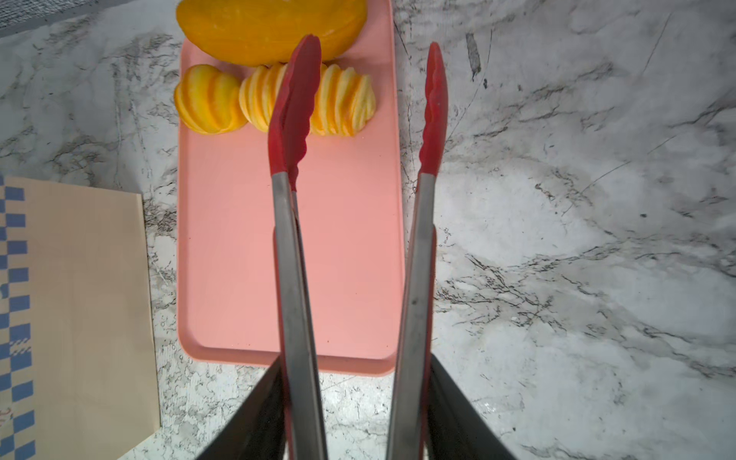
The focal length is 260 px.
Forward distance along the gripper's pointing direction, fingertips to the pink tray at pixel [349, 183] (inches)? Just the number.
7.9
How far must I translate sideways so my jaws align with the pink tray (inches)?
left: 0.2
